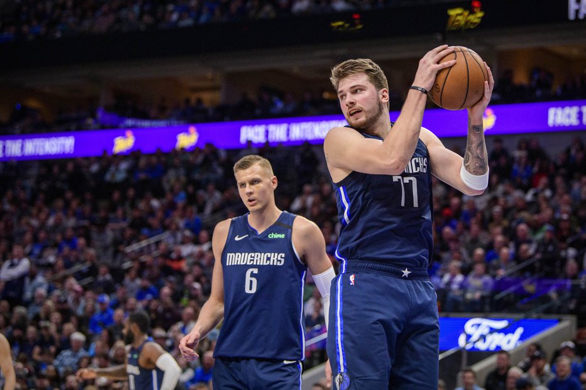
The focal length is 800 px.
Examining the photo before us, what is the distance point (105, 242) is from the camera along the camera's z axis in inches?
772

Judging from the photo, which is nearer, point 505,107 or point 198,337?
point 198,337

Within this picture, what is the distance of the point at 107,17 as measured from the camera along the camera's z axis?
26.0m

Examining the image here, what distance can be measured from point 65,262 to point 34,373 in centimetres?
577

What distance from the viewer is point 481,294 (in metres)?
12.3

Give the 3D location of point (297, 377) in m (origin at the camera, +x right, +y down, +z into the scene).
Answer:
(0.03, 1.18, 5.14)

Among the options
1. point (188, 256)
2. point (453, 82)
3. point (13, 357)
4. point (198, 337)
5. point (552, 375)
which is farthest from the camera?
point (188, 256)

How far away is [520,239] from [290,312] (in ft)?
30.5

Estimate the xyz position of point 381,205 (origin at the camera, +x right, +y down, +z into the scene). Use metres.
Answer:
(0.41, 0.05, 3.73)

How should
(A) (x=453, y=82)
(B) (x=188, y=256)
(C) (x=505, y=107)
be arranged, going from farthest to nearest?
(C) (x=505, y=107), (B) (x=188, y=256), (A) (x=453, y=82)

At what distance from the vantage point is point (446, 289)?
1245 cm

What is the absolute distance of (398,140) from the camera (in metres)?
3.51

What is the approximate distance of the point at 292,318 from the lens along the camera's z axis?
204 inches

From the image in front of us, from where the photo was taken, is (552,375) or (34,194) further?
(34,194)

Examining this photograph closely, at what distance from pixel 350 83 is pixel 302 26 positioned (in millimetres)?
19222

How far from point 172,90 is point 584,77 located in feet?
57.4

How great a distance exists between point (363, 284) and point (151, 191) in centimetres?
1789

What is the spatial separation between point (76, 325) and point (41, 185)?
33.1 ft

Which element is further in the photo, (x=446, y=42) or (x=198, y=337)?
(x=446, y=42)

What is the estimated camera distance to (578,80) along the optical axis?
19.6 m

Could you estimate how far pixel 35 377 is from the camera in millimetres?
12672

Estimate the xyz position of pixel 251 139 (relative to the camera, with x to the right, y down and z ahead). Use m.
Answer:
(-1.20, -1.61, 23.19)

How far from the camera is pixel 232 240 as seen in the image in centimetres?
539
